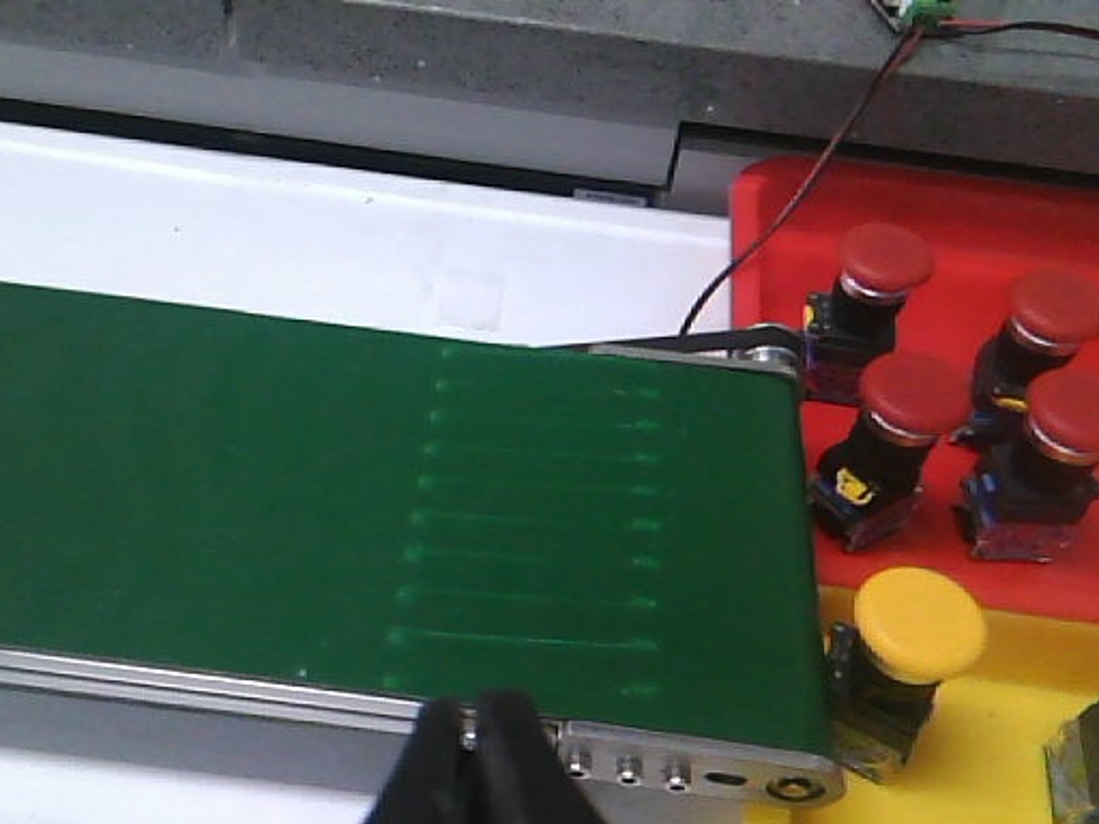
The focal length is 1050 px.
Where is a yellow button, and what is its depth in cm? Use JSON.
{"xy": [921, 627], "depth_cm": 31.4}
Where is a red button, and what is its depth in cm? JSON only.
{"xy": [913, 391], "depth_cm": 37.2}
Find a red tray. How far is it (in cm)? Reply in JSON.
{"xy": [994, 230], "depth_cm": 53.0}
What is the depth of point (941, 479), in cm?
44.8
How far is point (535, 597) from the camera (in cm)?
32.5
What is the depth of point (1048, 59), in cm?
48.1
